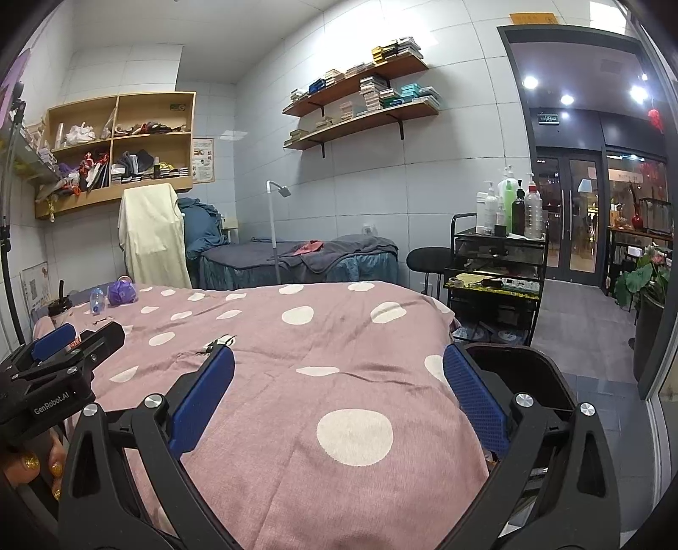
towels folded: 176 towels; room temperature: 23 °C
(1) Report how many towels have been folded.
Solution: 176 towels
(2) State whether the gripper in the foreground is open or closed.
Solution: The gripper is open, with its blue-padded jaws spread wide apart.
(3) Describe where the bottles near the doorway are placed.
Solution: The bottles are on top of the black cart.
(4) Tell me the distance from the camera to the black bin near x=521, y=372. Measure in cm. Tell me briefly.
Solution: 39.8 centimetres or so.
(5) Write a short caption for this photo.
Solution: Gripper view of a tiled treatment room
